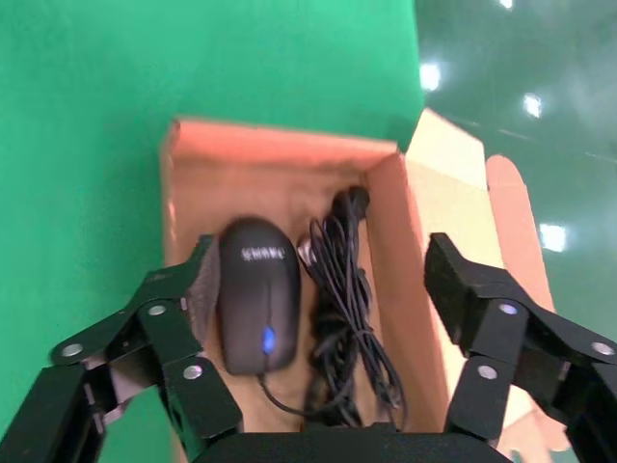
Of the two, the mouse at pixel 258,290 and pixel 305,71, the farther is pixel 305,71.
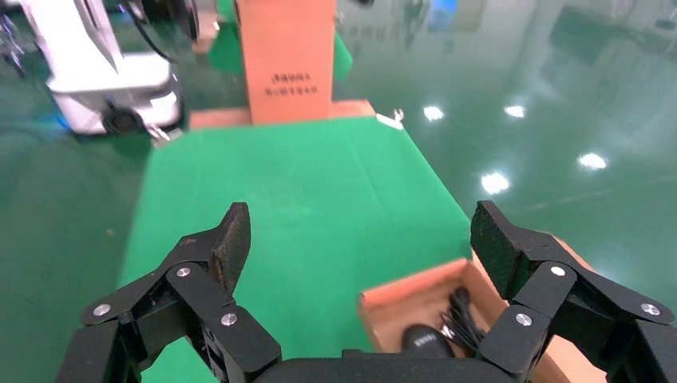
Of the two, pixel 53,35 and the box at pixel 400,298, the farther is pixel 53,35.
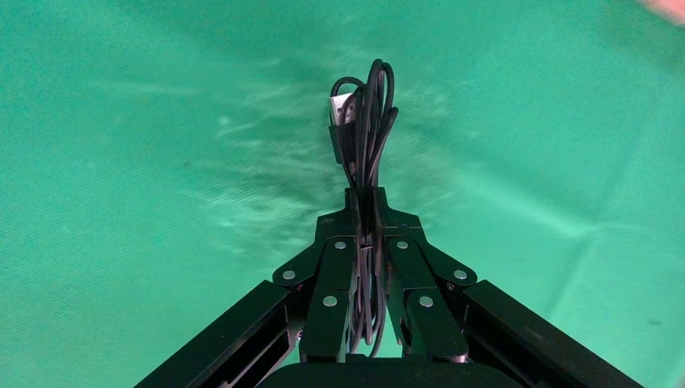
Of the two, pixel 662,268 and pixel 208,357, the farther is pixel 662,268.
